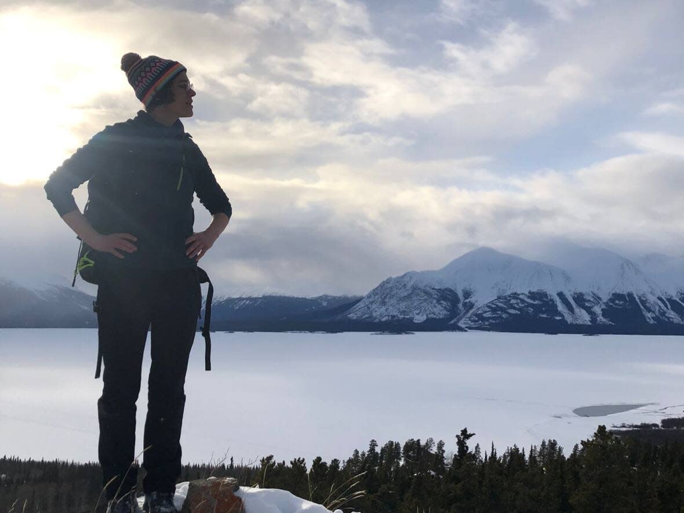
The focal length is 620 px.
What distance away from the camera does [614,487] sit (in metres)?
12.6

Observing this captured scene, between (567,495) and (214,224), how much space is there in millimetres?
13723

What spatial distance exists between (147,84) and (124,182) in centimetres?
73

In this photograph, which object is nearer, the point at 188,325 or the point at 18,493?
the point at 188,325

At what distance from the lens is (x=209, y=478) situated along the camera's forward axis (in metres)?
4.94

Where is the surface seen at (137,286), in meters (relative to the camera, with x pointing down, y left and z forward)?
(0.21, 1.41, 4.31)

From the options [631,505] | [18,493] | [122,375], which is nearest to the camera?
[122,375]

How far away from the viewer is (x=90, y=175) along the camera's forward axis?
440cm

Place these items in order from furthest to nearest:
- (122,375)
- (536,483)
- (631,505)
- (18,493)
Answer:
1. (18,493)
2. (536,483)
3. (631,505)
4. (122,375)

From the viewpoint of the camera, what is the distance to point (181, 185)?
15.1 ft

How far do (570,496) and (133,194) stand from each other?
13.0 meters

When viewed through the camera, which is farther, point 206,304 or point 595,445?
point 595,445

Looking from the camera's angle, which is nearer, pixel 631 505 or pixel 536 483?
pixel 631 505

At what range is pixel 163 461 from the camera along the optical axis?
176 inches

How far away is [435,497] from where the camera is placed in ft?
50.2

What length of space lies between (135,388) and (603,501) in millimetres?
11583

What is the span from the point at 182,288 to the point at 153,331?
0.36m

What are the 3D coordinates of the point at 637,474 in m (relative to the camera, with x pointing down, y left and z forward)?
(4.98, -6.76, 14.22)

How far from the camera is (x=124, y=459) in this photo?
4336 mm

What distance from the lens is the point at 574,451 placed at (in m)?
24.5

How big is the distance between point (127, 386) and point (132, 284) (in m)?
0.71

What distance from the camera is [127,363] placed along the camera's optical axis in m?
4.30

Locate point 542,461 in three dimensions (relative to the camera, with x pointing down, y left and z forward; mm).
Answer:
(11045, -10842, 33594)
